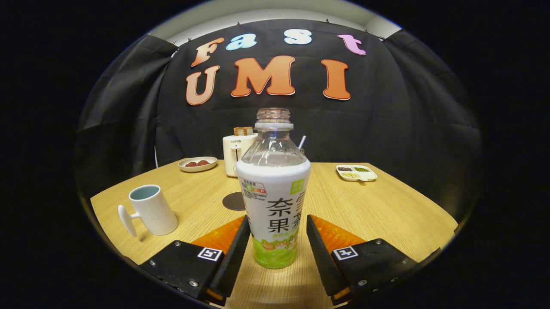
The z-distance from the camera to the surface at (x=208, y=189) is 36.5 cm.
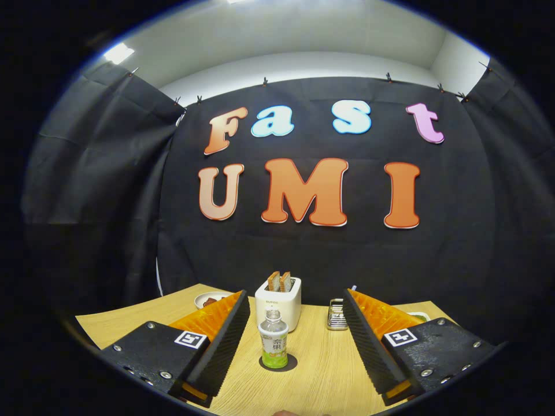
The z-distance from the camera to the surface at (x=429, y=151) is 57.8 cm.
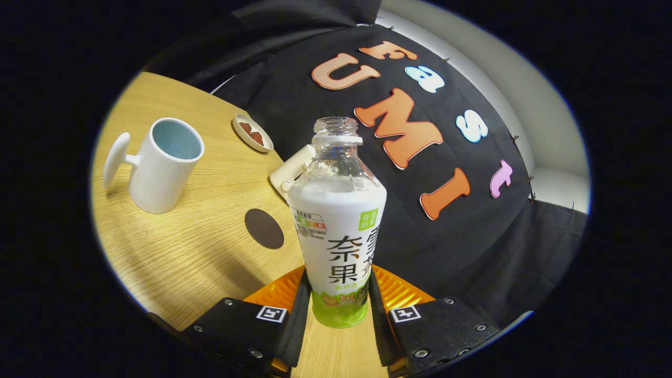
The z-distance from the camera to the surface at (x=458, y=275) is 72.6 cm.
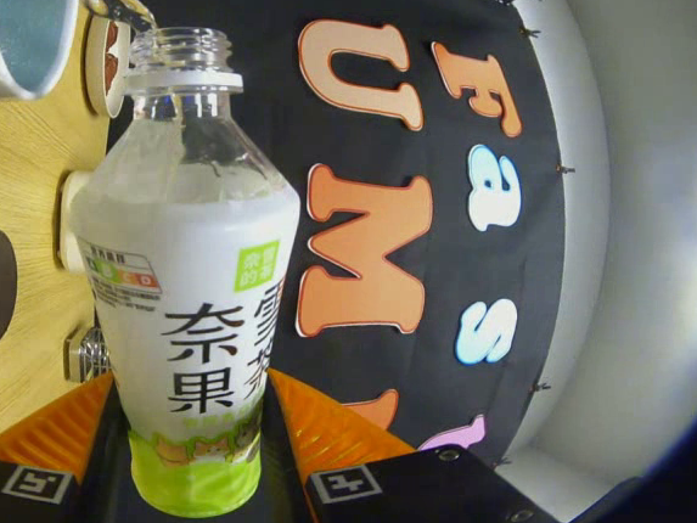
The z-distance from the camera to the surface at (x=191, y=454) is 11.0 cm.
